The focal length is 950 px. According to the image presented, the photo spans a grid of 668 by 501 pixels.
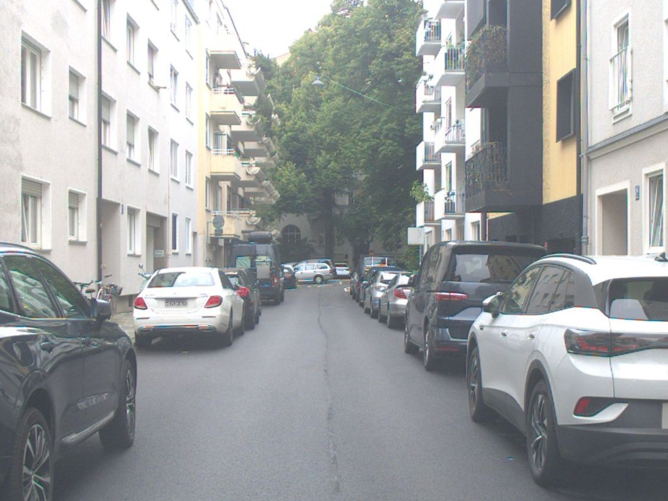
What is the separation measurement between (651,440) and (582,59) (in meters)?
16.0

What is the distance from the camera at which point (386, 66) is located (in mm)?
53091

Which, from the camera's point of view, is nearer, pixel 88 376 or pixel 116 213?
pixel 88 376

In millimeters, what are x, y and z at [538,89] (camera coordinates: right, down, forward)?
(5212, -3910, 24266)

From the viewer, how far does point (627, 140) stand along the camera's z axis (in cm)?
1760

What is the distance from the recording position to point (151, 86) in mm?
32706

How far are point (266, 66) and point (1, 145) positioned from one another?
38.2m

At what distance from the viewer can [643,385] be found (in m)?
5.91

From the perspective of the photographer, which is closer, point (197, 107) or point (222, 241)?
point (197, 107)

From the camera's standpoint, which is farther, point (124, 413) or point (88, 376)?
point (124, 413)

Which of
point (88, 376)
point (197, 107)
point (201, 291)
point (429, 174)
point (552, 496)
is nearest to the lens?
point (552, 496)

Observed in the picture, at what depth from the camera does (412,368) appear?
14393mm

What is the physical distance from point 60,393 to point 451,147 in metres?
32.5

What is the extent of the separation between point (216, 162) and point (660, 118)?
3226 centimetres

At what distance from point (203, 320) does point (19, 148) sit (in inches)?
211

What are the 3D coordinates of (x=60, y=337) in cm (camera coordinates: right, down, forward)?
(-172, 52, 597)

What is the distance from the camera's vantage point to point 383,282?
99.2ft

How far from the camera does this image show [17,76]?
62.8ft

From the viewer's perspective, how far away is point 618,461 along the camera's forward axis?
19.7ft

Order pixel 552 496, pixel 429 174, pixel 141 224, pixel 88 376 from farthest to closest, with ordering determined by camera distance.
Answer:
1. pixel 429 174
2. pixel 141 224
3. pixel 88 376
4. pixel 552 496

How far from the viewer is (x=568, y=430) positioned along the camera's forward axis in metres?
6.32

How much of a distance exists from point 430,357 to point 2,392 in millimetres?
10245

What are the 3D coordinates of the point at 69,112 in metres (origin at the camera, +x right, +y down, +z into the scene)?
(-6.30, -3.12, 22.67)
